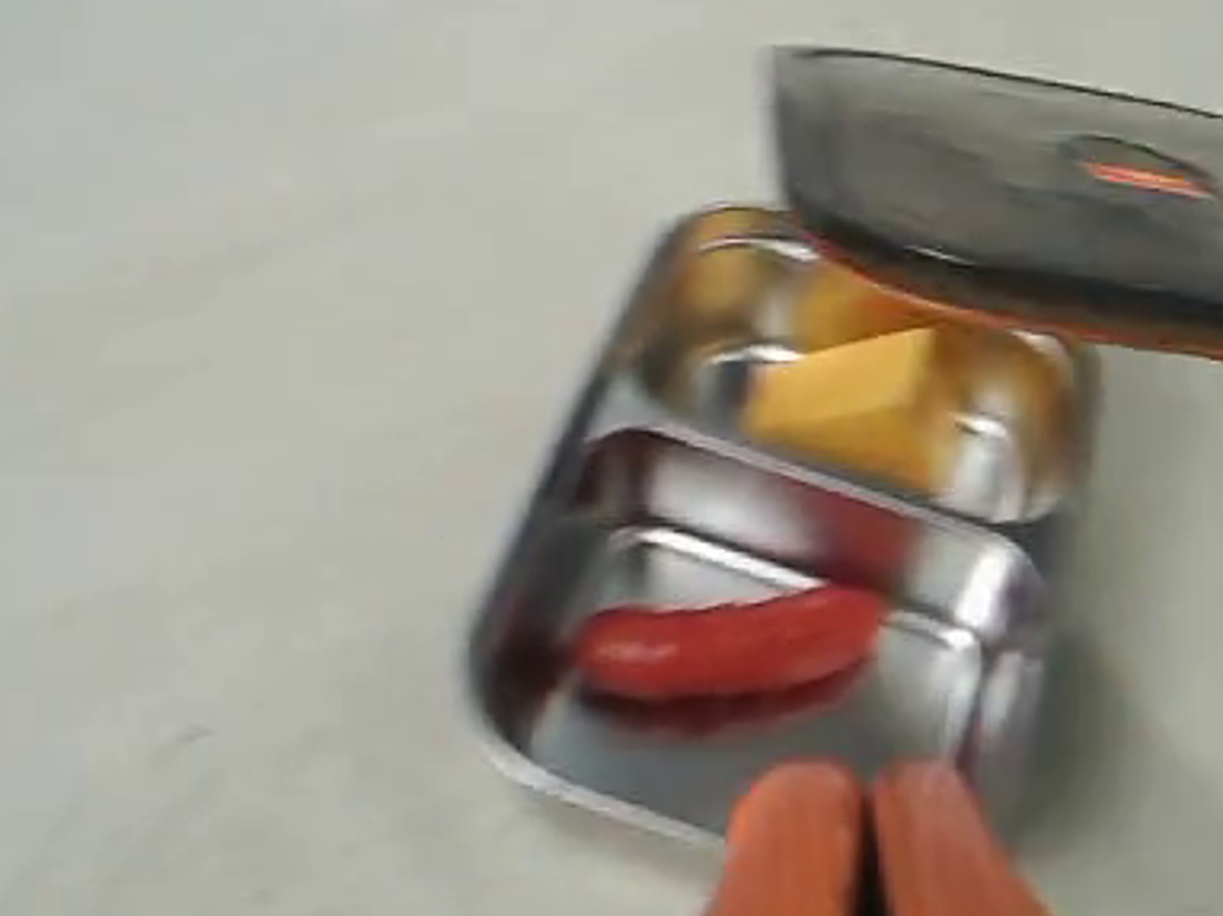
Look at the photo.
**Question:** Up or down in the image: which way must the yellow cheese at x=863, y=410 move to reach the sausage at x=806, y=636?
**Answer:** down

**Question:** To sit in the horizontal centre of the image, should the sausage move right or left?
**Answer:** left

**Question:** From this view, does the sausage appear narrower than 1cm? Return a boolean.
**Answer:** false

